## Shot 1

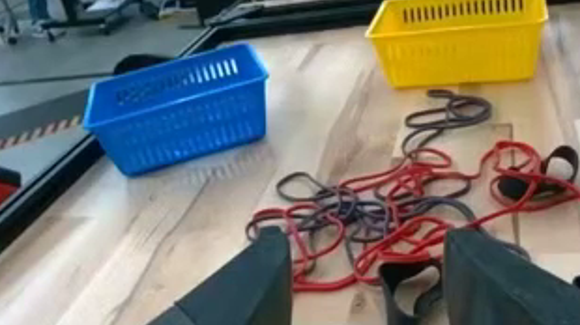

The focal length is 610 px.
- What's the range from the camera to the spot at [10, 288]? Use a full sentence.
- The depth of the spot at [10, 288] is 16.0 inches.
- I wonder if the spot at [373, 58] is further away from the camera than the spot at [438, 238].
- yep
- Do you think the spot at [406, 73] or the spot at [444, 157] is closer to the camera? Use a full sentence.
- Depth-wise, of the spot at [406, 73] and the spot at [444, 157], the nearer is the spot at [444, 157].
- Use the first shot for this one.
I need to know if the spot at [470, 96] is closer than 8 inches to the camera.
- nope
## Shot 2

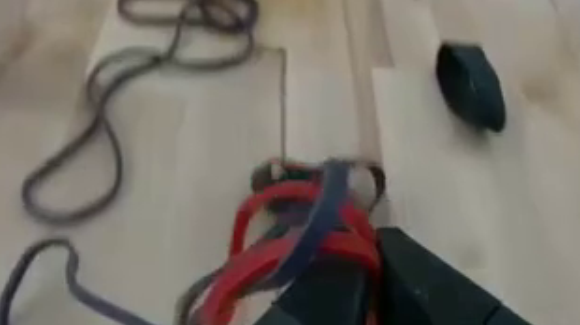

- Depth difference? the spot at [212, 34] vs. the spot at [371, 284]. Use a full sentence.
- Subtracting the depth of the spot at [371, 284] from that of the spot at [212, 34] gives 8.1 inches.
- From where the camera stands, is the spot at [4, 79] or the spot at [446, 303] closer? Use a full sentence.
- Between the spot at [4, 79] and the spot at [446, 303], the lens is nearest to the spot at [446, 303].
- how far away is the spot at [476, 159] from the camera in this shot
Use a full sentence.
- The estimated depth of the spot at [476, 159] from the camera is 11.0 inches.
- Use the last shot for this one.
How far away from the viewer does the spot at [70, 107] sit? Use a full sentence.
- From the lens, the spot at [70, 107] is about 9.7 inches away.
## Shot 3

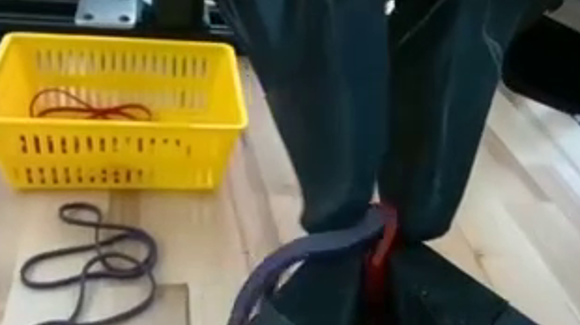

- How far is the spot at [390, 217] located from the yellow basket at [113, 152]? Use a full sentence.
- The spot at [390, 217] and the yellow basket at [113, 152] sit about 11.1 inches from each other.
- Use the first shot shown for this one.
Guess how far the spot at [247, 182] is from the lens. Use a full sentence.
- The depth of the spot at [247, 182] is 18.3 inches.
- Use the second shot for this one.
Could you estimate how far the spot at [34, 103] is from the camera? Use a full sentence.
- Seen from the camera, the spot at [34, 103] lies at a depth of 9.6 inches.
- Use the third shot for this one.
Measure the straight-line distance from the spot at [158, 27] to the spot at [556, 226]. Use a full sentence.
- From the spot at [158, 27] to the spot at [556, 226] it is 14.4 inches.
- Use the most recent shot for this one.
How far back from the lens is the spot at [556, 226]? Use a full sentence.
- The camera is separated from the spot at [556, 226] by 16.2 inches.
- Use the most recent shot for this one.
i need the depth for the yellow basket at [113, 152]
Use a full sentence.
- From the lens, the yellow basket at [113, 152] is about 14.0 inches away.
